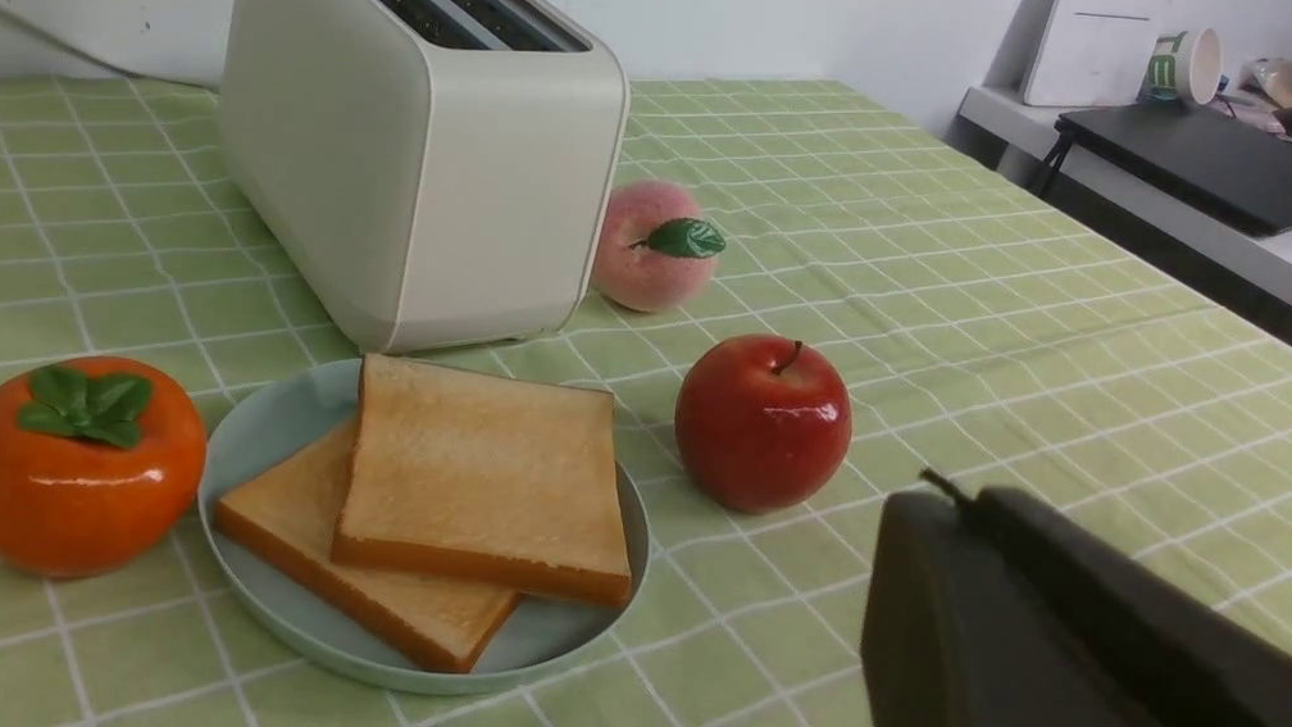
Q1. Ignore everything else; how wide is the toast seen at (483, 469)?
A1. Maybe 0.109 meters.

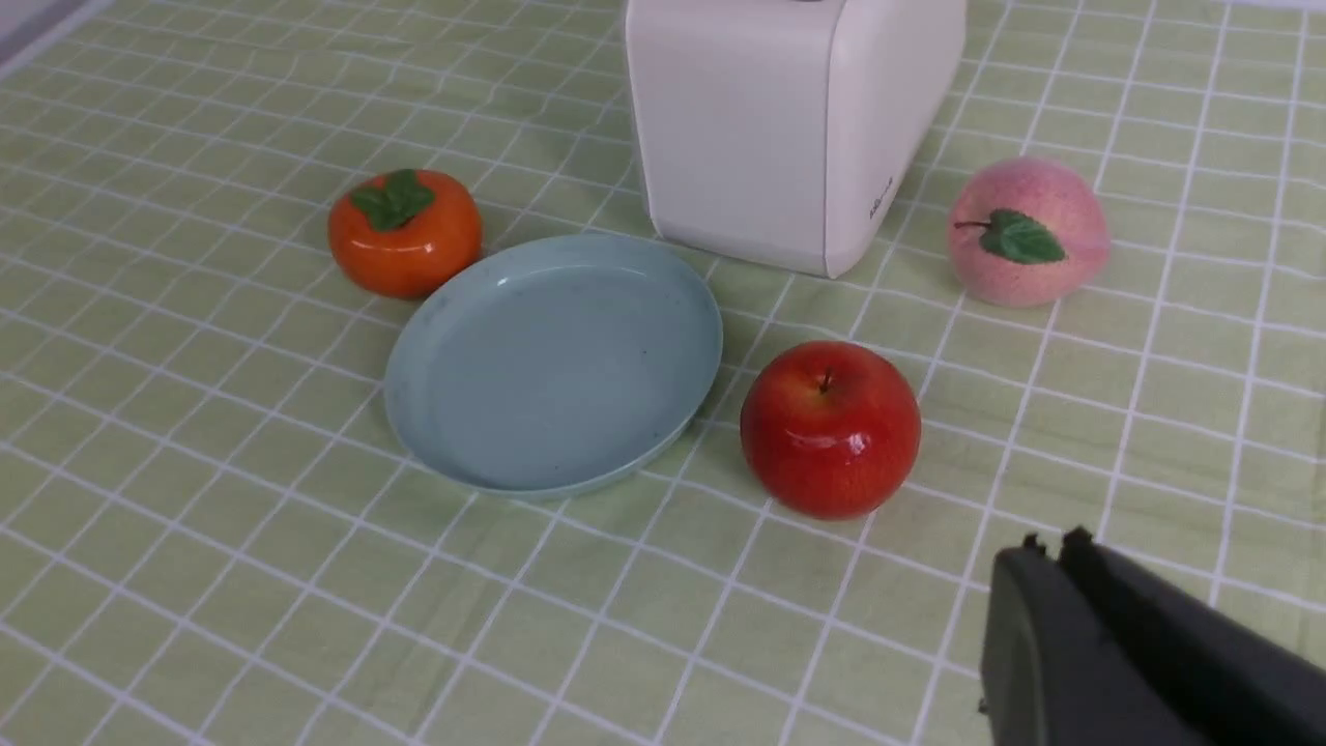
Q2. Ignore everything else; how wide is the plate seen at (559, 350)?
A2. Maybe 0.187 meters.

